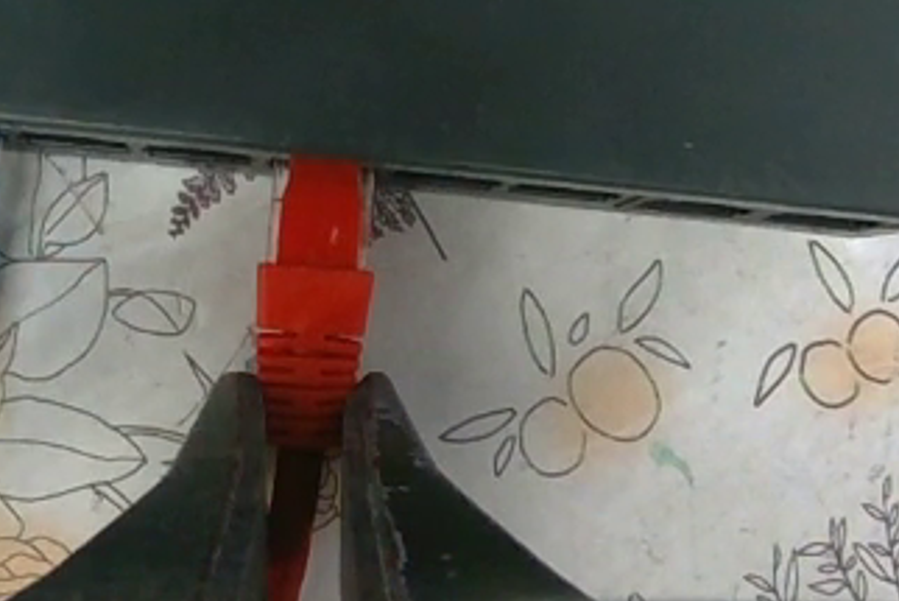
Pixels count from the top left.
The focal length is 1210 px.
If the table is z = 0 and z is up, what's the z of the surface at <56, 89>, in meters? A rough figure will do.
0.03 metres
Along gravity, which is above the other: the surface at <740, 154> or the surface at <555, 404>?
the surface at <740, 154>
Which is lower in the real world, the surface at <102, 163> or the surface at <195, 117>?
the surface at <102, 163>
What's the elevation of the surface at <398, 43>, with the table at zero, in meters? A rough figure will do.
0.03 metres
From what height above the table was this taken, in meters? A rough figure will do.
0.15 metres
